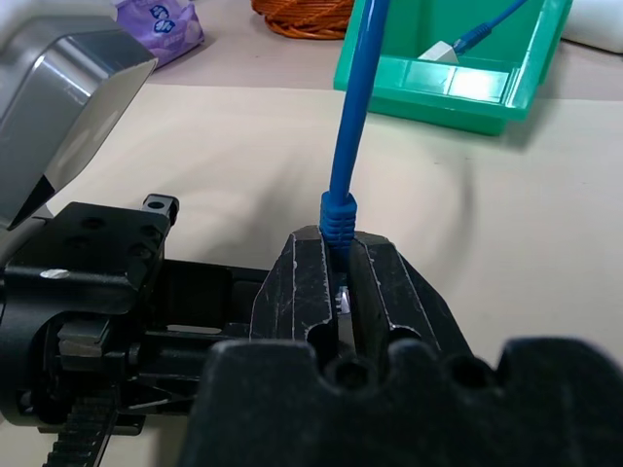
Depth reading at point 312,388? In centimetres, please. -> 5.4cm.
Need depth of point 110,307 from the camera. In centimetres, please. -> 9.3cm.
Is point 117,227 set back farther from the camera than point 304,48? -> No.
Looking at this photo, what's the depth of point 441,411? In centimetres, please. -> 4.9cm.
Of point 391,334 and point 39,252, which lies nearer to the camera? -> Point 391,334.
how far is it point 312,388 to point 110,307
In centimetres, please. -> 6.2cm.
